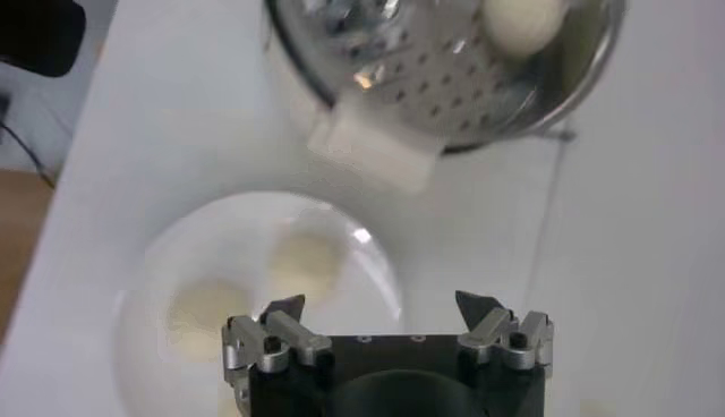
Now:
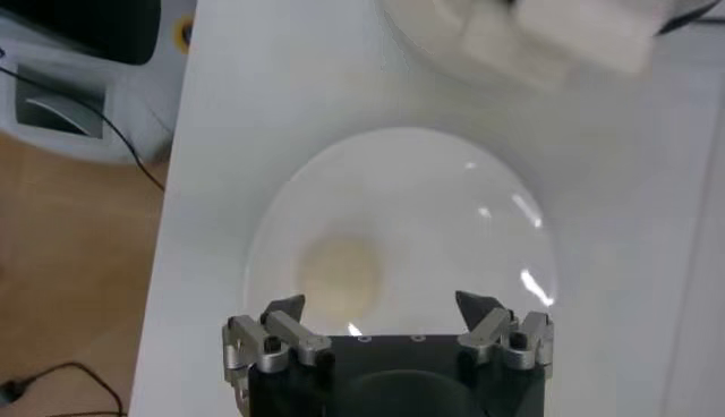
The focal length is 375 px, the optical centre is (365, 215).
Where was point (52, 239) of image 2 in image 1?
out of view
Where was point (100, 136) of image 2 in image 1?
[1, 143]
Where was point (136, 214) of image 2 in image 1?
[34, 224]
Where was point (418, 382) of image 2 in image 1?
on the gripper
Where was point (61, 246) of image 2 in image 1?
out of view
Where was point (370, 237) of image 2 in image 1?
[244, 284]
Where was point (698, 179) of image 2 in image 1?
[531, 251]
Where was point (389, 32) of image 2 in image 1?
[279, 106]
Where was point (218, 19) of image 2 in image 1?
[119, 77]
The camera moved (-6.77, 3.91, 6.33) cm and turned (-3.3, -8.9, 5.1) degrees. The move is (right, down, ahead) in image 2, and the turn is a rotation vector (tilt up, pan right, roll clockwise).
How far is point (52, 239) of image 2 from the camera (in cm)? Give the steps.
In image 1: out of view, so can't triangulate
Depth ≈ 102.4 cm
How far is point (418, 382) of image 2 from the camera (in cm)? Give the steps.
In image 1: it moves with the camera, so can't triangulate
Depth ≈ 13.5 cm
